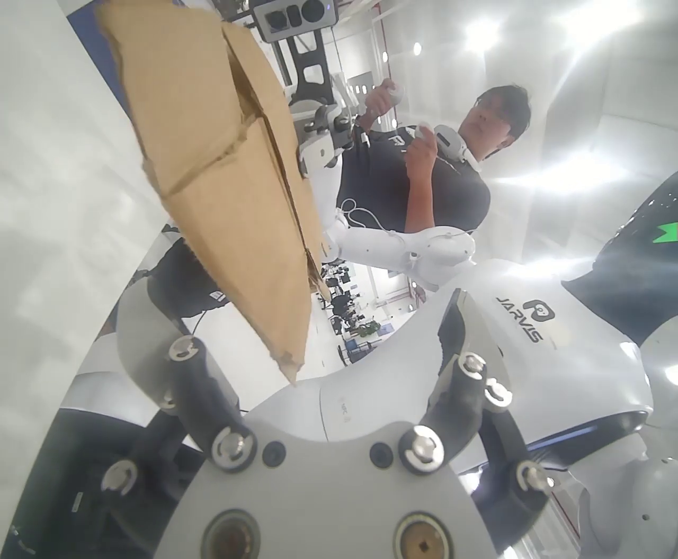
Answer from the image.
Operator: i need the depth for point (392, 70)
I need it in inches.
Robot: 244.8
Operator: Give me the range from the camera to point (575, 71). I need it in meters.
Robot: 3.112
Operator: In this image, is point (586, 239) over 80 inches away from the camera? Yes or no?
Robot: yes
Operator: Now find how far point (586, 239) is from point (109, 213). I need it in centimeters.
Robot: 557.8
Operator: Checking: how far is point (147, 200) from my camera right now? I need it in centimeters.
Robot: 45.1
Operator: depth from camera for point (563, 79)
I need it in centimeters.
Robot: 328.3
